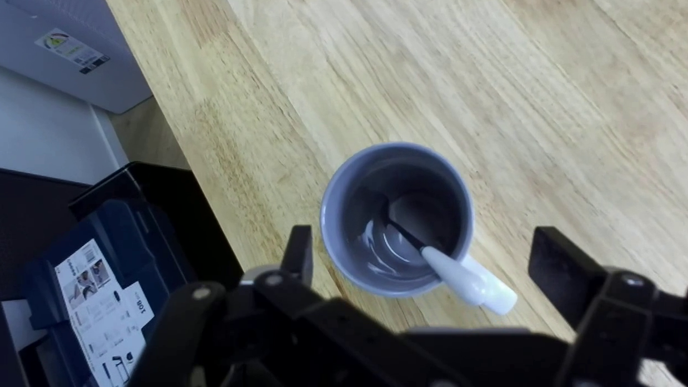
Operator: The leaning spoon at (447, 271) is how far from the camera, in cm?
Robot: 20.3
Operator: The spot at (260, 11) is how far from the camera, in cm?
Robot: 41.6
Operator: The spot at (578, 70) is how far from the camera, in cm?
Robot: 32.3
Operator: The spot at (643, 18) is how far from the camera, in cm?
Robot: 31.6
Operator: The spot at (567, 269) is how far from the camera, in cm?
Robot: 13.3
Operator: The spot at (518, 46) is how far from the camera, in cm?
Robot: 33.9
